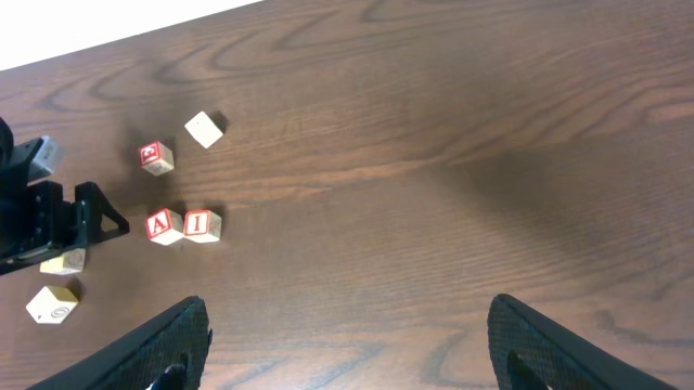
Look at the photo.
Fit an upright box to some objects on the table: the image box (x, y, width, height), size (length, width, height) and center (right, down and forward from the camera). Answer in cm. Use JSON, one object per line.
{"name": "white letter cube", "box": [184, 210, 38, 34], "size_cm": [3.3, 3.1, 3.1], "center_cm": [-16.9, 4.1, 41.7]}
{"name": "white letter cube", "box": [139, 141, 36, 35], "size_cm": [3.5, 3.2, 3.1], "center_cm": [-25.0, -4.5, 46.4]}
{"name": "white letter cube", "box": [185, 112, 38, 36], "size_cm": [3.2, 3.0, 3.1], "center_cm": [-18.9, -8.4, 46.8]}

